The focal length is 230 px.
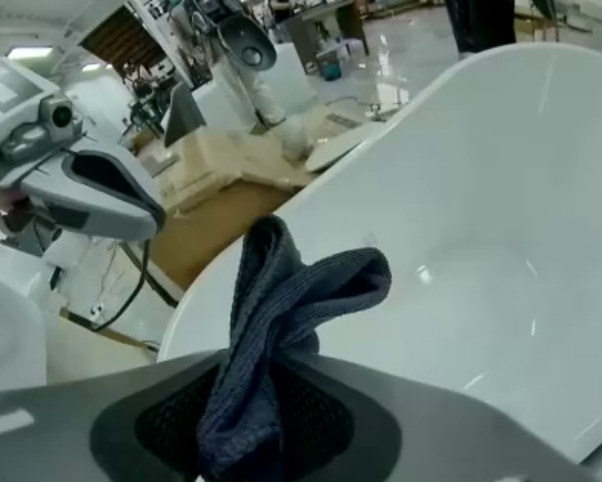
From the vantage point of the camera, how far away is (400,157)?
0.534 meters

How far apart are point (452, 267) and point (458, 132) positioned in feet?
1.319

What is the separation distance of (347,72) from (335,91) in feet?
1.424

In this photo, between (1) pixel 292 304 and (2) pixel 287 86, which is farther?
(2) pixel 287 86

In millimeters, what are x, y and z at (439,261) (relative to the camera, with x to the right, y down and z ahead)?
(460, 67, 738)

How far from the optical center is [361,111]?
171.0 cm

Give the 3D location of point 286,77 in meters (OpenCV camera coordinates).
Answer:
(-0.083, -1.556, 1.953)

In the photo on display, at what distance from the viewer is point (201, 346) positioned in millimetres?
473

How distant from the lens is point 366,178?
0.527 m

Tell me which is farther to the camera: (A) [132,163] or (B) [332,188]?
(B) [332,188]

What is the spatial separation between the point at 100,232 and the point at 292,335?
0.497ft

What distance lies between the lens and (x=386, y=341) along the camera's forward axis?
667mm

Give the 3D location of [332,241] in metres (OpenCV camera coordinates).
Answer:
(0.078, 0.002, 0.582)

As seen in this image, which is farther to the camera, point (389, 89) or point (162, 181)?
point (389, 89)

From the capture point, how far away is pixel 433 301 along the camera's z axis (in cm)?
67.9

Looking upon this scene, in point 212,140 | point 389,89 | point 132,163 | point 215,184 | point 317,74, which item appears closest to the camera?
point 132,163

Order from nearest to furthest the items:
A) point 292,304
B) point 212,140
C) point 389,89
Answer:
point 292,304 < point 212,140 < point 389,89

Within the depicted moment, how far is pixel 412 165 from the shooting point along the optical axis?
0.559 metres

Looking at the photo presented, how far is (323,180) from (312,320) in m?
0.426

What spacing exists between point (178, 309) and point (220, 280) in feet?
0.373

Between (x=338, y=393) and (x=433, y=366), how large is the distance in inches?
26.71

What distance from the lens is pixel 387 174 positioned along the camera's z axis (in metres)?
0.546

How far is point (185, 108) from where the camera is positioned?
2.919 ft
